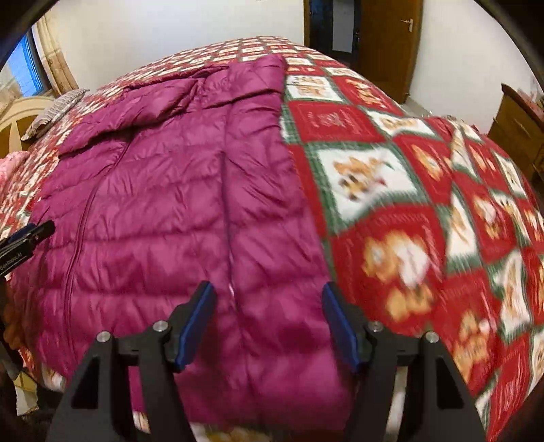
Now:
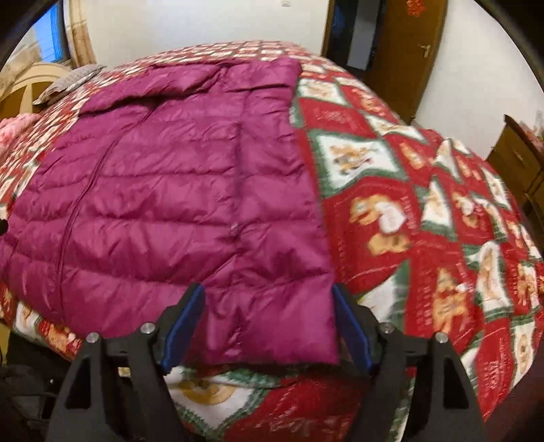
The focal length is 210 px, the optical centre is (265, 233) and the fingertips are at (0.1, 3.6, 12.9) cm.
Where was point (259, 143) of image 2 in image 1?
[248, 177]
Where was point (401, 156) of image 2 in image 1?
[416, 164]
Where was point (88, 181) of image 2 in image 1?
[74, 245]
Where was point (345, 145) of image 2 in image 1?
[350, 157]
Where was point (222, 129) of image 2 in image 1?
[205, 163]
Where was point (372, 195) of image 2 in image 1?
[389, 234]
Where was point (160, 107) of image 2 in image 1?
[136, 140]
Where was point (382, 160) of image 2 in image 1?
[396, 176]
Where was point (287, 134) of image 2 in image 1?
[281, 159]
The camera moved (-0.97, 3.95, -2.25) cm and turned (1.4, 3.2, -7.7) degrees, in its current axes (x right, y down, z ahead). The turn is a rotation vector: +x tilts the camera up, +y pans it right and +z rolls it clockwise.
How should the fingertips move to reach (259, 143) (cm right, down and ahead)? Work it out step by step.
Match in image 1: (248, 177)
Lens distortion: too large to triangulate
Estimated depth ≈ 17.7 cm
Right of the camera ≈ -0.6 cm
Down from the camera ≈ -8.1 cm
Offset = (right, down, depth) - fingertips = (-0.6, -8.1, 17.7) - (0.1, 3.6, 12.9) = (-0.7, -11.7, 4.8) cm
Is that point where the fingertips would close? no
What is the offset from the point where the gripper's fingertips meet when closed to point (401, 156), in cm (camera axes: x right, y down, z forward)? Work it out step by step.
Match in image 1: (416, 164)
Lens distortion: too large to triangulate
Estimated depth ≈ 16.3 cm
Right of the camera ≈ 13.3 cm
Down from the camera ≈ -7.5 cm
Offset = (right, down, depth) - fingertips = (13.3, -7.5, 16.3) - (0.1, 3.6, 12.9) = (13.2, -11.1, 3.4) cm
Is that point where the fingertips would close? no
